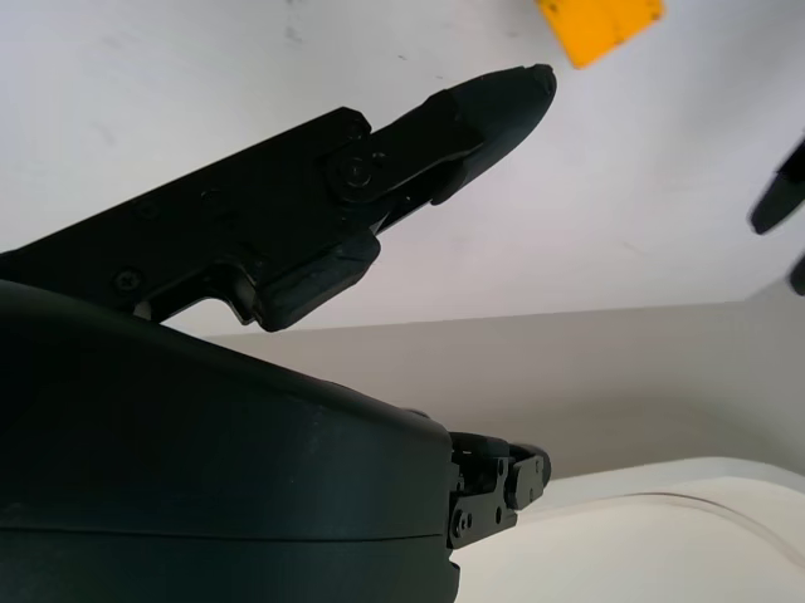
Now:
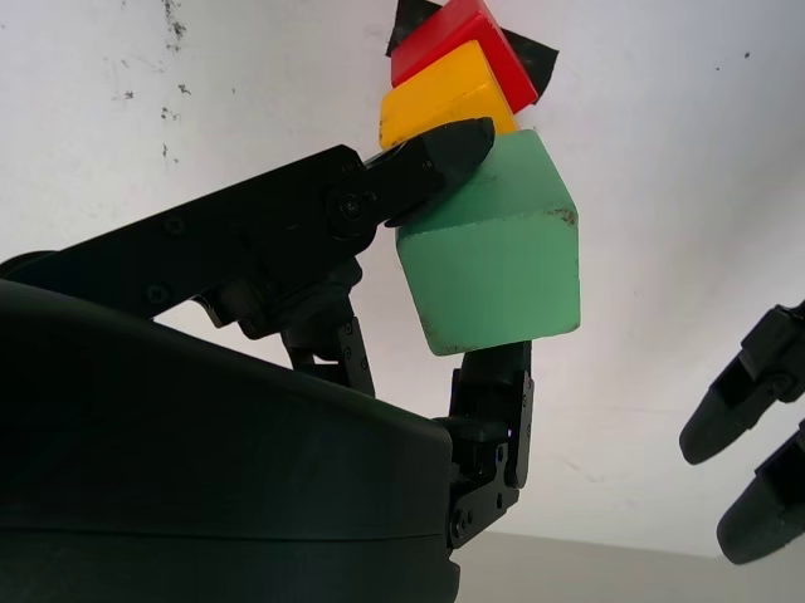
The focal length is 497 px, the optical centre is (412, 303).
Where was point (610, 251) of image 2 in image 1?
[678, 43]
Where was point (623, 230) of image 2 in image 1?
[693, 20]
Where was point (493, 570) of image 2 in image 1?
[553, 341]
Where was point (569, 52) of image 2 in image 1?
out of view
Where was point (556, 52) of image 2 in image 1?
out of view
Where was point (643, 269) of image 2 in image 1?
[707, 55]
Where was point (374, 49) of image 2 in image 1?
out of view
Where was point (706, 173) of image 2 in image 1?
out of view
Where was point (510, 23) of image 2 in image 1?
out of view
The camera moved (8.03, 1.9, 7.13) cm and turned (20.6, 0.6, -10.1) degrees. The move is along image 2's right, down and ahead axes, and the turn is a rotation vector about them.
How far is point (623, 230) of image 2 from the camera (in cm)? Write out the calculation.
In image 1: (693, 20)
Lens distortion: small
Without the rotation = (693, 20) rotated by (-20.6, -0.6, 10.1) degrees = (683, 269)
Disparity in x = 683 − 623 = 60 px
Pixels from centre = 683 − 412 = 271 px
Depth = (focal length × move right − pixels from centre × move ahead) ÷ disparity = (497 × 8.03 − 271 × 7.13) ÷ 60 = (3990.91 − 1932.23) ÷ 60 = 2058.68 ÷ 60 = 34.3 cm
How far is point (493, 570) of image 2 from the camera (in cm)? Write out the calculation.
In image 1: (553, 341)
Lens distortion: small
Without the rotation = (553, 341) rotated by (-20.6, -0.6, 10.1) degrees = (536, 561)
Disparity in x = 536 − 493 = 43 px
Pixels from centre = 536 − 412 = 124 px
Depth = (focal length × move right − pixels from centre × move ahead) ÷ disparity = (497 × 8.03 − 124 × 7.13) ÷ 43 = (3990.91 − 884.12) ÷ 43 = 3106.79 ÷ 43 = 72.3 cm
